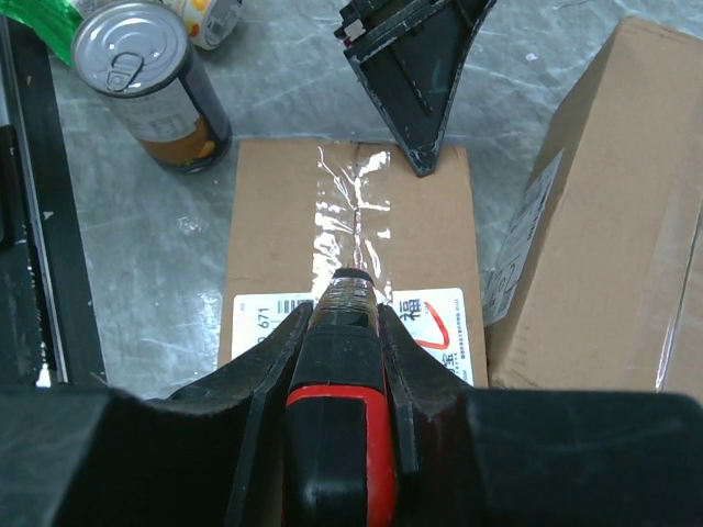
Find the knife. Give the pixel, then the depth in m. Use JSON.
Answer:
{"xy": [338, 379], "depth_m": 0.087}

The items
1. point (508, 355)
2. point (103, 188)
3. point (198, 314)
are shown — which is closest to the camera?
point (508, 355)

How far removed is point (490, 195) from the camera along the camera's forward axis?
36.7 cm

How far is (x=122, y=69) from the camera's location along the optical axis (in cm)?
27.3

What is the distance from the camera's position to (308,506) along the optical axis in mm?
66

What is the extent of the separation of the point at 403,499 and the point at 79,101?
0.455 metres

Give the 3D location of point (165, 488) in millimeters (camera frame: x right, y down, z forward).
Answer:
(-20, 24, 45)

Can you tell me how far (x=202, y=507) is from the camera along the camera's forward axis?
0.181ft

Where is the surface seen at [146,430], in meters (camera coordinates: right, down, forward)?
(-0.020, 0.016, 0.041)

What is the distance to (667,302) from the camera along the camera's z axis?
0.773 feet

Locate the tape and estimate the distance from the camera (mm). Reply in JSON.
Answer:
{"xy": [352, 209], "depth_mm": 263}

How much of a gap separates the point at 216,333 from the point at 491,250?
0.747 ft

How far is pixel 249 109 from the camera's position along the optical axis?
0.389m

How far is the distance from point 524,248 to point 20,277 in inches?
15.17

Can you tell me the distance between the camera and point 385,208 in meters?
0.265

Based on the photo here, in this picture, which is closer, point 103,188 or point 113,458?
point 113,458

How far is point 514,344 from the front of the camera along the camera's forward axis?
22.7 centimetres

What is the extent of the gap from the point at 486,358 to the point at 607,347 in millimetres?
64

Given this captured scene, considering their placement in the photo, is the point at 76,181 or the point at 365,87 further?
the point at 76,181
